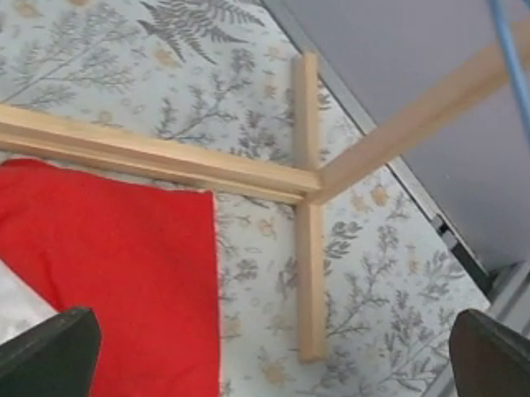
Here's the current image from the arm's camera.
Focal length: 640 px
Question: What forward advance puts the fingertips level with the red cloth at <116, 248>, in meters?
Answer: About 0.195 meters, forward only.

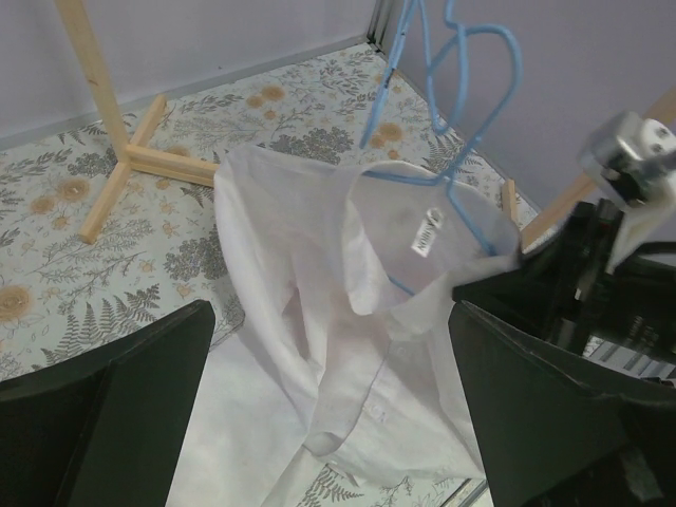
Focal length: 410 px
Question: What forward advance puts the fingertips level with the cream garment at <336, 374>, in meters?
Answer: About 0.106 meters, forward only.

